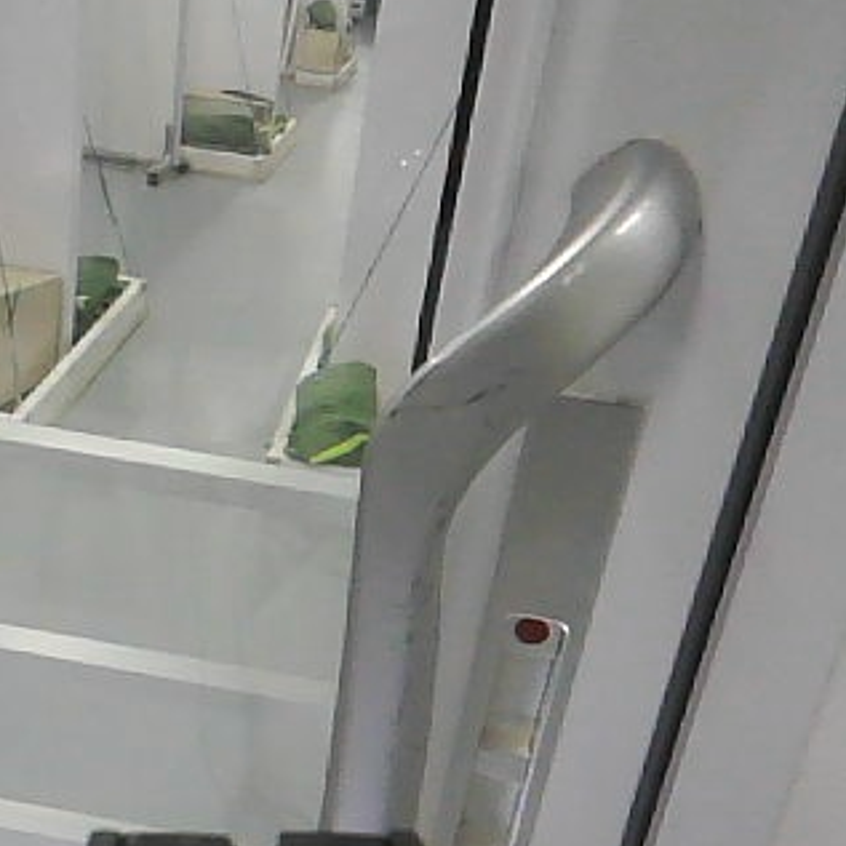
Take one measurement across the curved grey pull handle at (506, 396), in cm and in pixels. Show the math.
True size ≈ 16.1 cm
Edge pixels: (332, 757), (628, 144)
Apparent size = √((628 - 332)² + (757 - 144)²) = 681 px
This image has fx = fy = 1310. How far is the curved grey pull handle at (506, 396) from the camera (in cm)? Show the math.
Distance = focal length × true size / apparent size = 1310 × 16.1 / 681 = 31.0 cm
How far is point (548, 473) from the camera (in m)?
0.332
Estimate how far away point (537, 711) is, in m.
0.359
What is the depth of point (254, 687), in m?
0.388
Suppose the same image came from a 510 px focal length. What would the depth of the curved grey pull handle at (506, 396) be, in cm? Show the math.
Distance = focal length × true size / apparent size = 510 × 16.1 / 681 = 12.1 cm
